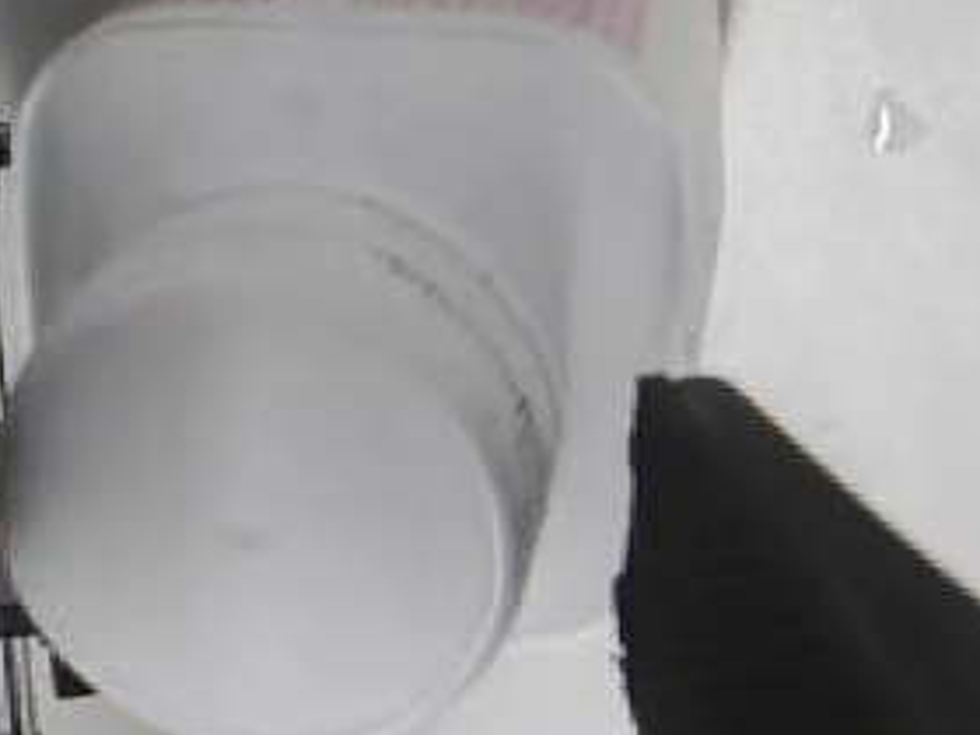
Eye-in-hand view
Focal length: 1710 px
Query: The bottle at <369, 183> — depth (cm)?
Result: 11.8 centimeters.
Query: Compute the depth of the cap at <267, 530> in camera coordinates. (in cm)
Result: 10.9 centimeters.
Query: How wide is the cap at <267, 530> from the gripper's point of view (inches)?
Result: 1.3 inches.
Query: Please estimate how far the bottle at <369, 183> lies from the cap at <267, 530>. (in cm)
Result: 2.4 centimeters.
